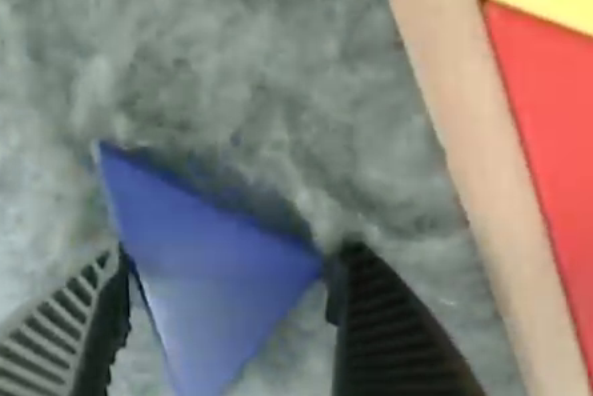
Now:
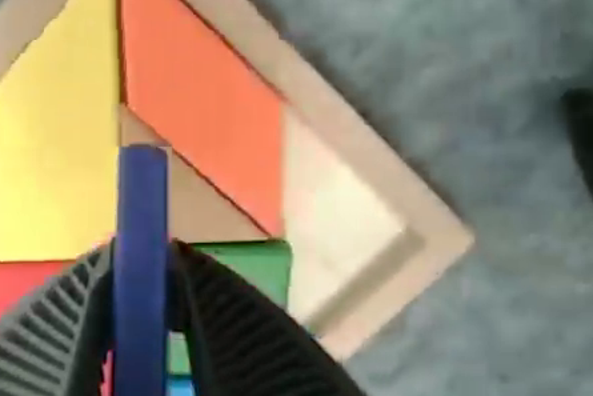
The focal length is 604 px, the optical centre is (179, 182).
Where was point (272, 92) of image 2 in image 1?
out of view
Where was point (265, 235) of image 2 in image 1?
out of view
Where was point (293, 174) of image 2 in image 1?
out of view
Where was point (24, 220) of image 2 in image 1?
out of view
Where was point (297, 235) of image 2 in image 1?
out of view
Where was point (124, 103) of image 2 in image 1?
out of view
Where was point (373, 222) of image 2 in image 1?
out of view
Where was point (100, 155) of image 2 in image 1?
out of view
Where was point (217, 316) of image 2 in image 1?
on the gripper
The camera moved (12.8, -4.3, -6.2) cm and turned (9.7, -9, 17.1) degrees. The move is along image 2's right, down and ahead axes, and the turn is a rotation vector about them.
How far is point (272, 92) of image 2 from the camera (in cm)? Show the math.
In image 1: out of view, so can't triangulate
Estimated depth ≈ 13.4 cm
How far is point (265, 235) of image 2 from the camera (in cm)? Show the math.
In image 1: out of view, so can't triangulate
Estimated depth ≈ 14.4 cm
